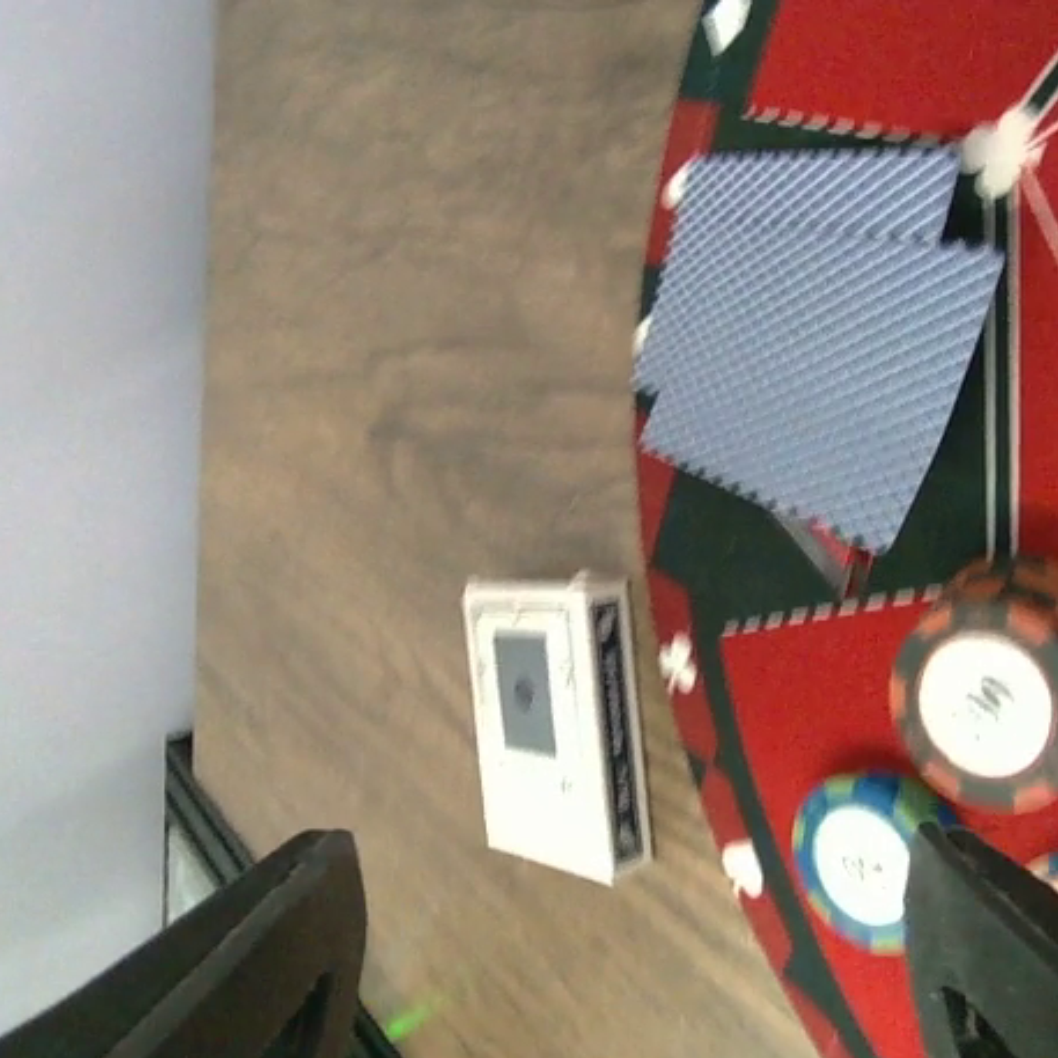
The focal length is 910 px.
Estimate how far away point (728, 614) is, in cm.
24.8
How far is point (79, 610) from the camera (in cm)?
58.7
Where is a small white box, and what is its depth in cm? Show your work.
Location: (554, 672)
Edges: (543, 581), (572, 872)
Span in pixels = √((572 − 543)² + (872 − 581)²) = 292 px
Physical span ≈ 9.2 cm
Depth = focal length × physical span / span in pixels = 910 × 9.2 / 292 = 28.7 cm
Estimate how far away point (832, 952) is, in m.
0.23
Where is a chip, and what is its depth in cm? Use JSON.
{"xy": [857, 823], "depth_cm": 21.1}
